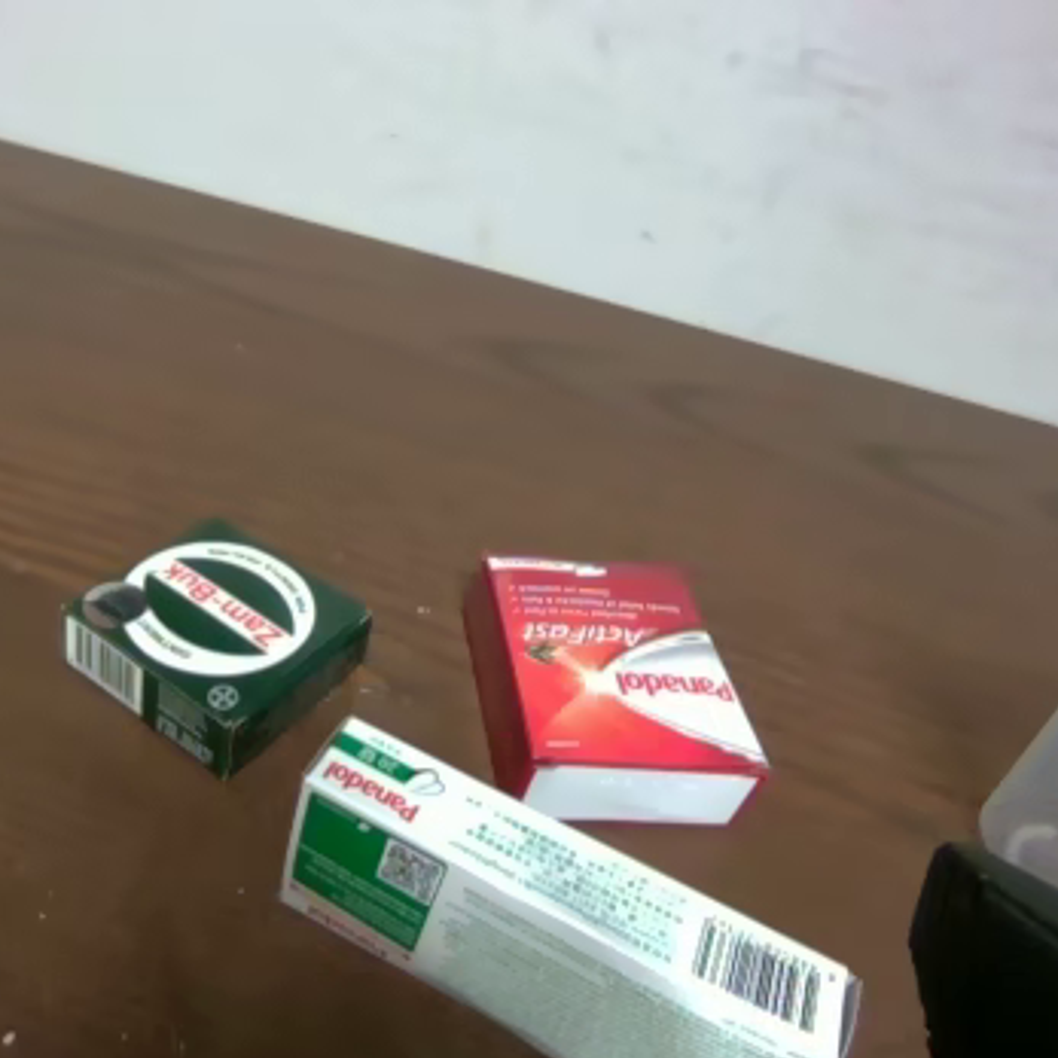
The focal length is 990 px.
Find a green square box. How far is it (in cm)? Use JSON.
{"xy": [214, 638], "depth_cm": 27.9}
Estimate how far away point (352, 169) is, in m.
0.569
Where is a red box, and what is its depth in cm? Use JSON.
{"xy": [614, 718], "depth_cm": 28.1}
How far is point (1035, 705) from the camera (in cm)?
36.9
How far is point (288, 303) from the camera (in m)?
0.508
